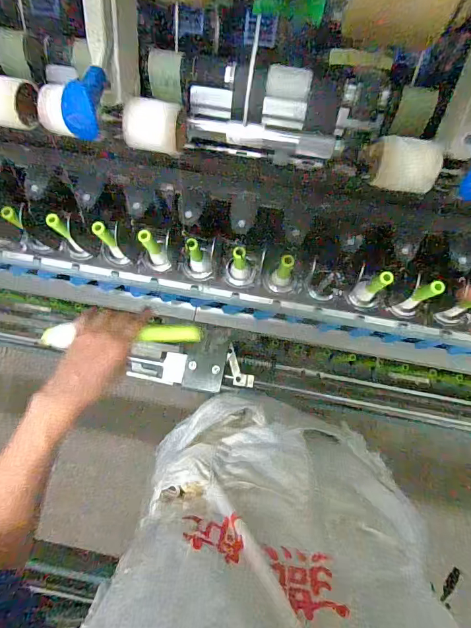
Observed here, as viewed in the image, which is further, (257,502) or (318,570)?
(257,502)

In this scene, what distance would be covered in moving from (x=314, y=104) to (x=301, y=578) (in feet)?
1.280

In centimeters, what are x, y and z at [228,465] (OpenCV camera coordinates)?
(-0.8, 16.8, 42.2)

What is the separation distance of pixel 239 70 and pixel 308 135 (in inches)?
3.36

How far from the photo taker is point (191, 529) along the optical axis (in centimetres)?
31.4

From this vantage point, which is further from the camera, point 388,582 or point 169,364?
point 169,364

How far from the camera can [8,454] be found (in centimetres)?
38.3

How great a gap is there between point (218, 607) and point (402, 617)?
0.126m

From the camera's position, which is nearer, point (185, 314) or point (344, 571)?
point (344, 571)

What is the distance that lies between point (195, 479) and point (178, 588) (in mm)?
148

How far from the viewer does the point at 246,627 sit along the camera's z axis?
0.771 ft

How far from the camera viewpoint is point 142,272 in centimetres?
63.6

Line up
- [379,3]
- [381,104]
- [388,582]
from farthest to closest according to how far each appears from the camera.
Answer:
[381,104], [388,582], [379,3]

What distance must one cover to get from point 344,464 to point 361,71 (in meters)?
0.434

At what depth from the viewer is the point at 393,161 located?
291mm

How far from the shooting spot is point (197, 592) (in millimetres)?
252

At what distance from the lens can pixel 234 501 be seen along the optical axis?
36.1cm

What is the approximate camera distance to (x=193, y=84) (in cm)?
33.4

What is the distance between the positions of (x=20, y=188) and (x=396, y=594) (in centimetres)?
60.1

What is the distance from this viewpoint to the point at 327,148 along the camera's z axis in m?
0.353

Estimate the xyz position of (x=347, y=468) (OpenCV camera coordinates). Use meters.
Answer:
(0.141, 0.192, 0.472)

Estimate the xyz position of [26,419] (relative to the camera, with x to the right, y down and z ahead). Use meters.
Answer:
(-0.221, 0.110, 0.398)

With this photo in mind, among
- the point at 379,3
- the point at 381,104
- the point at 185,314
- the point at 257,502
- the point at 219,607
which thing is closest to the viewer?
the point at 379,3
